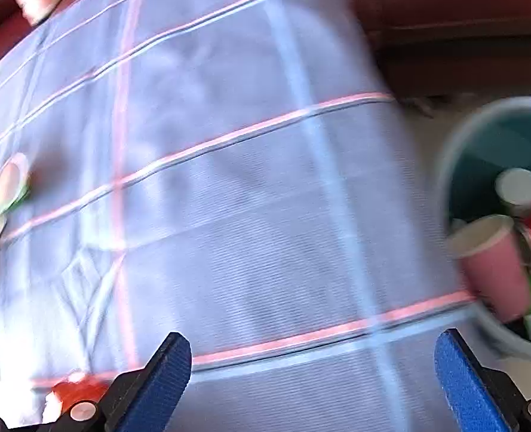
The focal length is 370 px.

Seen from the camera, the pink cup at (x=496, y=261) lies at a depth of 26.4 cm.
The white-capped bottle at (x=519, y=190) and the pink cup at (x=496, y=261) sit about 13.3 cm from each other.
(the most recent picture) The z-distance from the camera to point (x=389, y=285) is 19.6 cm.
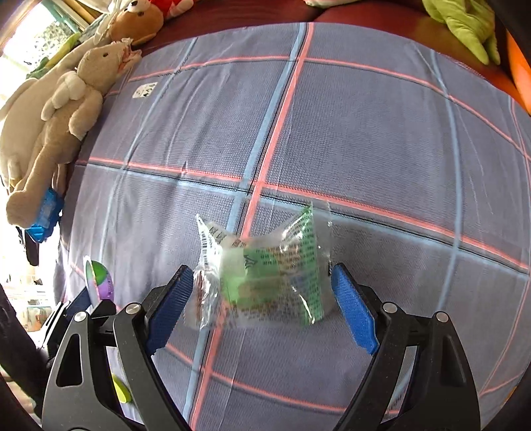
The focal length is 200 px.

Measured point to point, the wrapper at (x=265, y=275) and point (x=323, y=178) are 8.0 cm apart.
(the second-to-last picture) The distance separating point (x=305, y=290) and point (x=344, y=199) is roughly 6.0 cm.
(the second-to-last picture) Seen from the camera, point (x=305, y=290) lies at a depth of 21.0 cm.
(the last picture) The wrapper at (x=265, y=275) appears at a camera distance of 10.9 cm.
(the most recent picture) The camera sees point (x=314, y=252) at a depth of 11.4 cm.
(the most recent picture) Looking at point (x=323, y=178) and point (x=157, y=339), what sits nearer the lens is point (x=157, y=339).
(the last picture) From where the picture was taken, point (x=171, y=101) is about 20.3 cm away.
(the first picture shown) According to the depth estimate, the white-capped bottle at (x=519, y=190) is 33.6 cm from the camera.
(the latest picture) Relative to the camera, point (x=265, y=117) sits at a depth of 16.4 cm.
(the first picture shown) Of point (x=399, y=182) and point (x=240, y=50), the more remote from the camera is point (x=240, y=50).
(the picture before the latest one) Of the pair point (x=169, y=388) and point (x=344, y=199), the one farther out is point (x=344, y=199).
